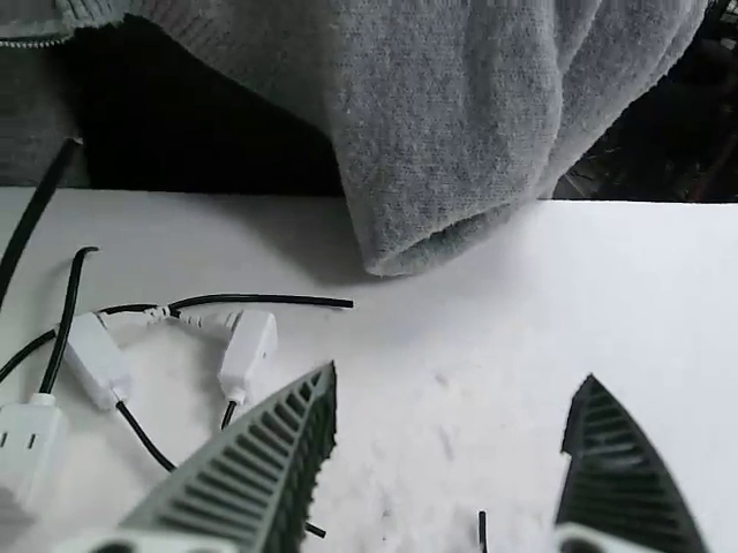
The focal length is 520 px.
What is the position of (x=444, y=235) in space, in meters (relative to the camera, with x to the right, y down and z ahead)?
(0.055, -0.032, 0.377)

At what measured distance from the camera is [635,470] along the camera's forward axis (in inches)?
3.61

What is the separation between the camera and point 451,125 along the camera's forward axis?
0.323 m

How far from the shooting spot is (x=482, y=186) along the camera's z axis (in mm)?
334

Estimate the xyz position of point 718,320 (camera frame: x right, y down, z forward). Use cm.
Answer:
(26.7, 3.2, 39.9)

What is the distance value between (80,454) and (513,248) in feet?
1.107

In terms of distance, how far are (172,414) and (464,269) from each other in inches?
9.22

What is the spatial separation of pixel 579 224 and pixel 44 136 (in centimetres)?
44.2

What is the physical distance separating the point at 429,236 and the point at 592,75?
0.147 m

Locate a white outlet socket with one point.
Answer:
(23, 433)

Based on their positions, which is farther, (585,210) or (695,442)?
(585,210)

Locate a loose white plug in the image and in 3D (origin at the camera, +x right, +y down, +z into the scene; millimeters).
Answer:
[248,341], at (-73, 37, 314)

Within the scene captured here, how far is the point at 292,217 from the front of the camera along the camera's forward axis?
431mm

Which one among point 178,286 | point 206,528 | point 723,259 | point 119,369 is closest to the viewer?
point 206,528

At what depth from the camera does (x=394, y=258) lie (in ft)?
1.206

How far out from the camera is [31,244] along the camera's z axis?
380 mm

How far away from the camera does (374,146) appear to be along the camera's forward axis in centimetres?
32.7

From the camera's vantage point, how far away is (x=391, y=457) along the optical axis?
294 mm

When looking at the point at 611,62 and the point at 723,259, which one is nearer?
the point at 611,62
